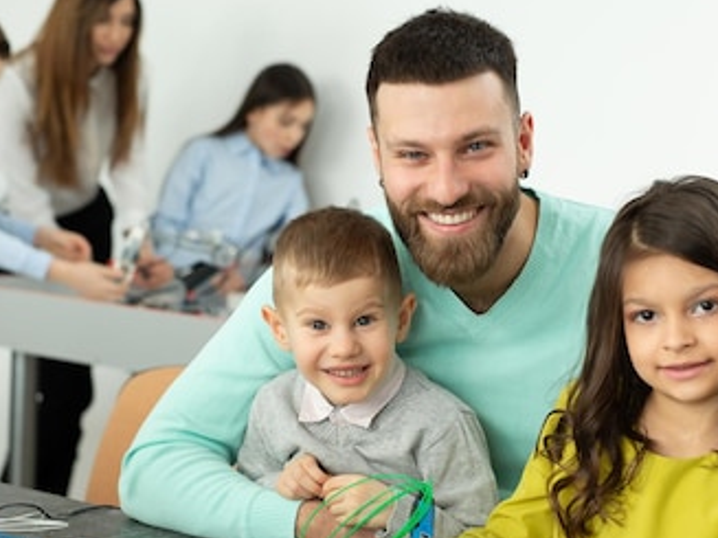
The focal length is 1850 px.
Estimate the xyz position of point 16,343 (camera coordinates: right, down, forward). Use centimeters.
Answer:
(-72, 16, 395)

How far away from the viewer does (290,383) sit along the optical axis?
7.14 feet

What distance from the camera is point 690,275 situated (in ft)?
6.08

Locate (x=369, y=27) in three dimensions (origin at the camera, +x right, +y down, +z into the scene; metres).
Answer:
(0.03, -0.66, 5.05)

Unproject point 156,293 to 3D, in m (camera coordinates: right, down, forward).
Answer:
(-0.43, 0.05, 3.95)

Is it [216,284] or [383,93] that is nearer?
[383,93]

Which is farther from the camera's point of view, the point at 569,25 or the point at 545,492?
the point at 569,25

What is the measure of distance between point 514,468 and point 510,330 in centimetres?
16

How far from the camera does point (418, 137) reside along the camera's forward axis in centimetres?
209

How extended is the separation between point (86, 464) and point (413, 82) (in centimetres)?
382

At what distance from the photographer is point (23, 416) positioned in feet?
13.4

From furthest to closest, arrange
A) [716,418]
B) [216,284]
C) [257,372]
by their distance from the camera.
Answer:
[216,284] → [257,372] → [716,418]

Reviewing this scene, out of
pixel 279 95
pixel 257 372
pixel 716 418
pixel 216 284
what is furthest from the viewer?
pixel 279 95

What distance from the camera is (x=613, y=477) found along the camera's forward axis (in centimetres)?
186

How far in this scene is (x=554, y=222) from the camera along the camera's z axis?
86.7 inches

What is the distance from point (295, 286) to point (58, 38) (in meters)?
2.70

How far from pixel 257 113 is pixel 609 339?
3280 millimetres

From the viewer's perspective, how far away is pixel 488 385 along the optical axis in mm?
2166

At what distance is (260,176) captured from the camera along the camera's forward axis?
5098 mm

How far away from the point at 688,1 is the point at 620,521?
2750 millimetres

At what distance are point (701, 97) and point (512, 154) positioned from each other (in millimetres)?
2333

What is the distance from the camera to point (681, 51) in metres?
4.41

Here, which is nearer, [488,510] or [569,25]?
[488,510]
